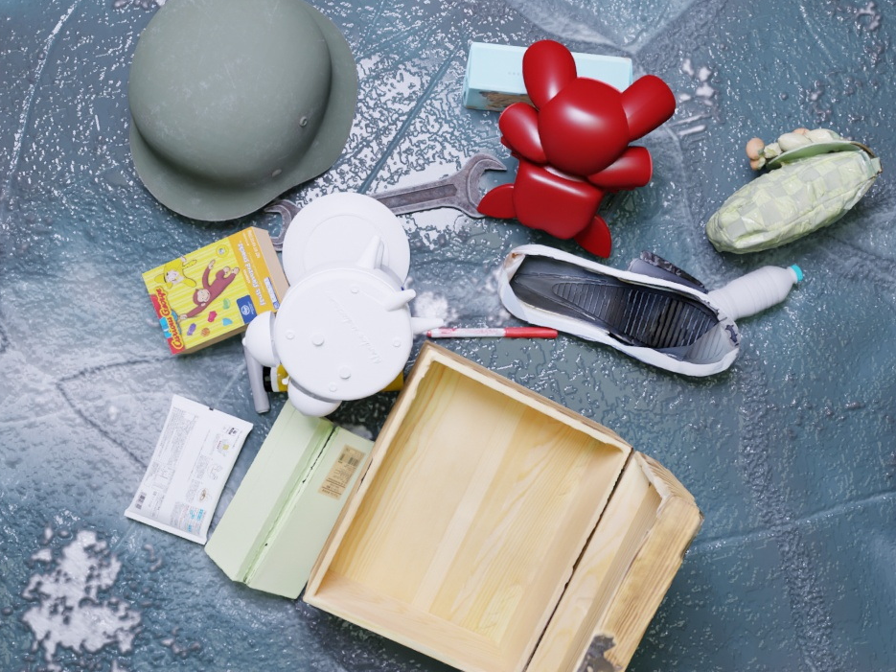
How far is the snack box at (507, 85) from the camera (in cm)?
94.0
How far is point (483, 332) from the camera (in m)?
0.952
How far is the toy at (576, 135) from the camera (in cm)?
88.6
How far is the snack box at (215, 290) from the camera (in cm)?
90.3
